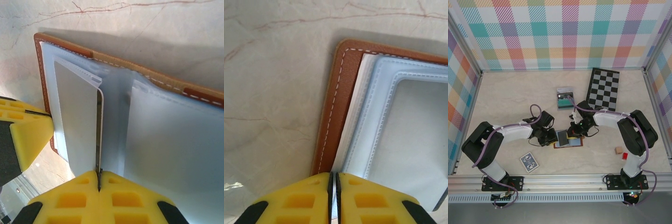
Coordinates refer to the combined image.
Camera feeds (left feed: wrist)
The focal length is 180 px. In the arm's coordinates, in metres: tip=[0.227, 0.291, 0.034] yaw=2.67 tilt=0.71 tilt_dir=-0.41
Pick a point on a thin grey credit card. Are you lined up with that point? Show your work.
Thin grey credit card: at (77, 126)
Spot straight below the gripper: (116, 164)
Offset right in the image ≈ -0.027 m
Offset up in the image ≈ 0.017 m
Image right, in the arm's axes = (cos(yaw), sin(yaw)) = (cos(2.67), sin(2.67)) = (-0.891, 0.454)
Image up, in the arm's axes = (-sin(yaw), cos(yaw)) = (-0.454, -0.891)
Move = offset right · image right + offset up · image up = -0.027 · (-0.891, 0.454) + 0.017 · (-0.454, -0.891) = (0.016, -0.027) m
New position = tip + move = (0.227, 0.291) + (0.016, -0.027) = (0.243, 0.264) m
Length of the move = √(0.016² + (-0.027)²) = 0.031 m
Lined up (within 0.02 m)? 0.031 ≥ 0.02, so no
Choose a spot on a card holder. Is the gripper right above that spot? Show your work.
Card holder: at (154, 77)
Spot straight below the gripper: (116, 164)
Offset right in the image ≈ 0.012 m
Offset up in the image ≈ 0.052 m
Image right, in the arm's axes = (cos(yaw), sin(yaw)) = (cos(2.67), sin(2.67)) = (-0.891, 0.454)
Image up, in the arm's axes = (-sin(yaw), cos(yaw)) = (-0.454, -0.891)
Move = offset right · image right + offset up · image up = 0.012 · (-0.891, 0.454) + 0.052 · (-0.454, -0.891) = (-0.034, -0.041) m
New position = tip + move = (0.227, 0.291) + (-0.034, -0.041) = (0.193, 0.250) m
Length of the move = √((-0.034)² + (-0.041)²) = 0.053 m
Lined up (within 0.02 m)? 0.053 ≥ 0.02, so no
